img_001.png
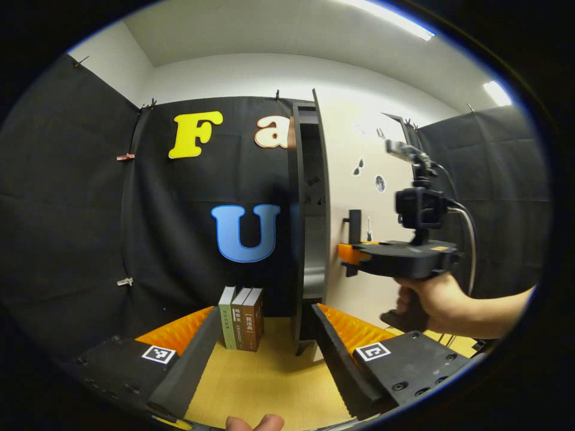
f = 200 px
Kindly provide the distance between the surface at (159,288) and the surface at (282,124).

about 116.4 centimeters

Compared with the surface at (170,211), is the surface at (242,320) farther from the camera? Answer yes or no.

no

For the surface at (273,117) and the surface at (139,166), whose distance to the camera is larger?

the surface at (273,117)

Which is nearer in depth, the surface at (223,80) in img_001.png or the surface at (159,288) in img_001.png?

the surface at (159,288) in img_001.png

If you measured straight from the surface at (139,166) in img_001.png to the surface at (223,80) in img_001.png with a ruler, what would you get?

about 77.3 centimeters

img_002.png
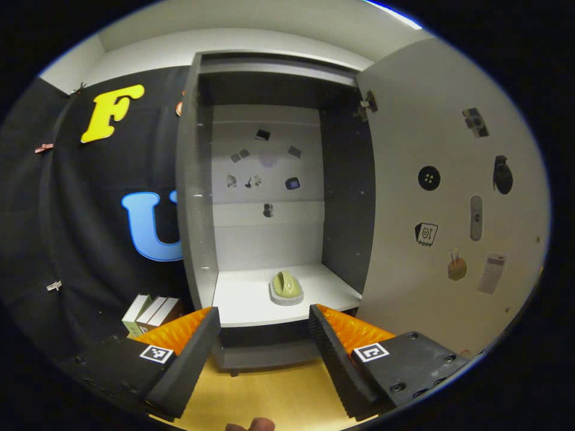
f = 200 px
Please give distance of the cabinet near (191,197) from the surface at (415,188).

about 37.3 centimeters

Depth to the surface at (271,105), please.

about 55.6 centimeters

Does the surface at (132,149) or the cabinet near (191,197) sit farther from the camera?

the surface at (132,149)

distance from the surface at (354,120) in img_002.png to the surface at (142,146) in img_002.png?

about 71.5 centimeters

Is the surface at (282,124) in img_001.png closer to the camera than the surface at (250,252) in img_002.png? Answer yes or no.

no

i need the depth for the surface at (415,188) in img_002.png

about 26.1 centimeters

